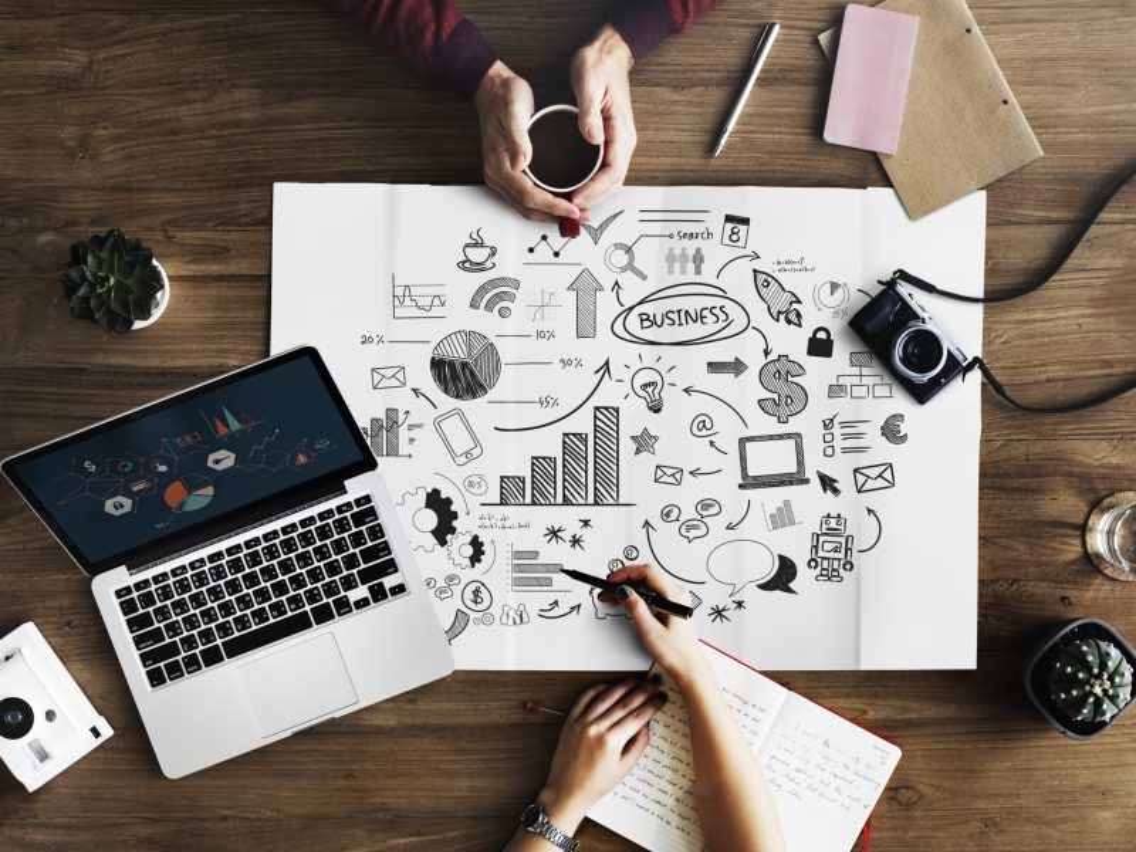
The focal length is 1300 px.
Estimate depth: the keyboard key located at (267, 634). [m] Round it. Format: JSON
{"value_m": 1.3}
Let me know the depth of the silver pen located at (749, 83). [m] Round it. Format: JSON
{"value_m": 1.3}
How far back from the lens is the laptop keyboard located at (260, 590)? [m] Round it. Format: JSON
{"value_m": 1.3}
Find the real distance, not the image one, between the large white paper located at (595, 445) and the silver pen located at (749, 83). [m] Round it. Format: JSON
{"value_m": 0.4}
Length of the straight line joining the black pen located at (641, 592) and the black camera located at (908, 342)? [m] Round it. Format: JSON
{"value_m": 0.4}
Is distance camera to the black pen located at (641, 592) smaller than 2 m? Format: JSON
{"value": true}
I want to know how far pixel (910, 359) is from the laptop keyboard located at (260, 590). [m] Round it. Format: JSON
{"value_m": 0.7}
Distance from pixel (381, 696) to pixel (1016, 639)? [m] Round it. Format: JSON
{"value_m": 0.6}
